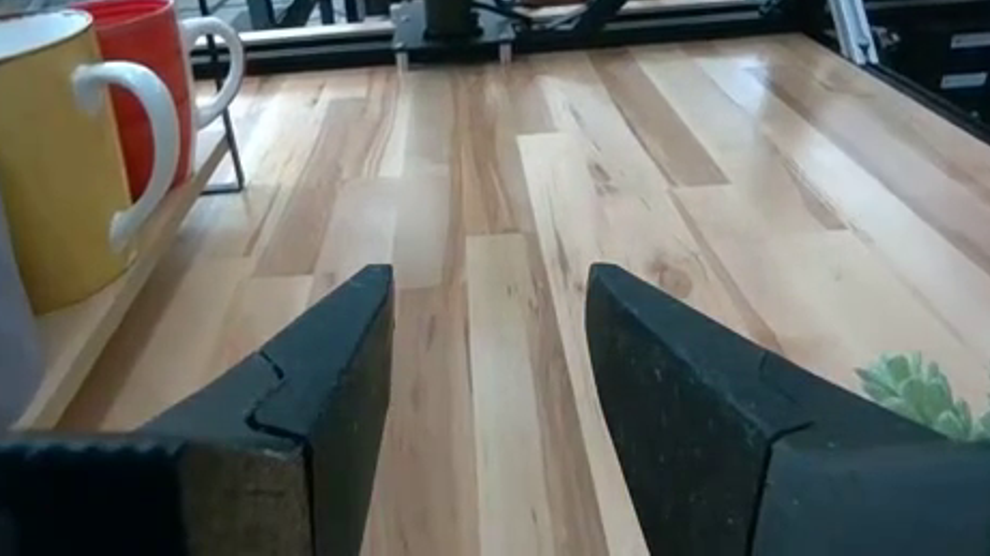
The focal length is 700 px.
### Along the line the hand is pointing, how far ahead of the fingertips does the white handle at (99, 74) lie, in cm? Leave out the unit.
18.5

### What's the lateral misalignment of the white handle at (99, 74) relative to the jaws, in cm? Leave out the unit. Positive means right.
-14.9

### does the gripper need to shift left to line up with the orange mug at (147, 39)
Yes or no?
yes

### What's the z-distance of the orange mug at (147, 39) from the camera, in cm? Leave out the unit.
36.9

